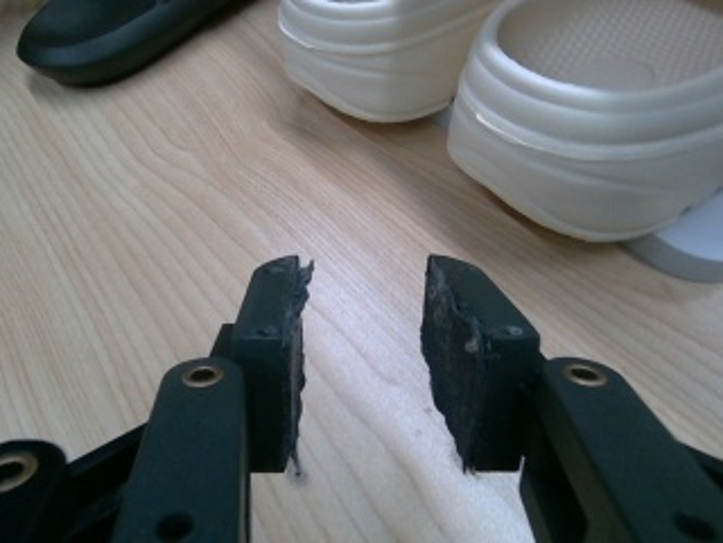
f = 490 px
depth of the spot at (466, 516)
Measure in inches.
It's roughly 5.5 in from the lens.
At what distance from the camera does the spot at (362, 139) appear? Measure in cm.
I'd estimate 23.3 cm.
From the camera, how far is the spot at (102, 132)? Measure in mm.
250 mm.
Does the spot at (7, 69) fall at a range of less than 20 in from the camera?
Yes.
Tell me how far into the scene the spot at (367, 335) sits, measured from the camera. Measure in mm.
174 mm.
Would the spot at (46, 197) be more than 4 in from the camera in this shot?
Yes.
